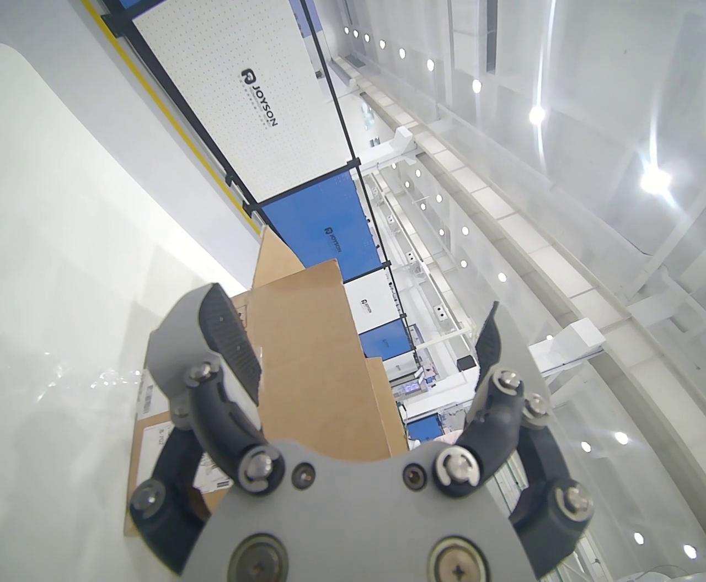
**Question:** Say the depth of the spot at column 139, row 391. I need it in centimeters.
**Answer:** about 30.2 centimeters

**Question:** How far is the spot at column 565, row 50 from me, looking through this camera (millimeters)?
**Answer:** about 5861 millimeters

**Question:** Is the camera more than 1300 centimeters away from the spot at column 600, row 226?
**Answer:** no

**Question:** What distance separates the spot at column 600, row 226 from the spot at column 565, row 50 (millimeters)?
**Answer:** about 4579 millimeters

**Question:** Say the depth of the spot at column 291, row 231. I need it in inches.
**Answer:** about 111.4 inches

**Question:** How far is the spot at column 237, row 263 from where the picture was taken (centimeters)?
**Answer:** about 201.0 centimeters

